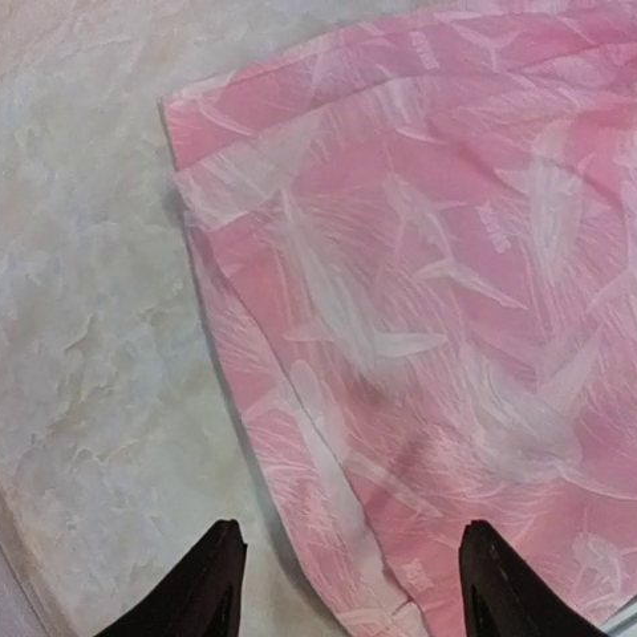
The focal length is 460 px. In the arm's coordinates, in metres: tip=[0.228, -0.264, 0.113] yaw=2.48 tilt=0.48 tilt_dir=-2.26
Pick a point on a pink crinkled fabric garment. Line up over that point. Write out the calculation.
Pink crinkled fabric garment: at (483, 228)
Spot straight below the gripper: (349, 438)
Gap right in the image ~ 0.064 m
Gap up in the image ~ 0.098 m
Image right, in the arm's axes = (cos(yaw), sin(yaw)) = (cos(2.48), sin(2.48)) = (-0.789, 0.614)
Image up, in the arm's axes = (-sin(yaw), cos(yaw)) = (-0.614, -0.789)
Move = gap right * image right + gap up * image up = 0.064 * (-0.789, 0.614) + 0.098 * (-0.614, -0.789) = (-0.111, -0.038) m
Target = tip + move = (0.228, -0.264) + (-0.111, -0.038) = (0.117, -0.302) m
Length of the move = sqrt((-0.111)**2 + (-0.038)**2) = 0.117 m
Already lined up (within 0.02 m)? 0.117 >= 0.02, so no
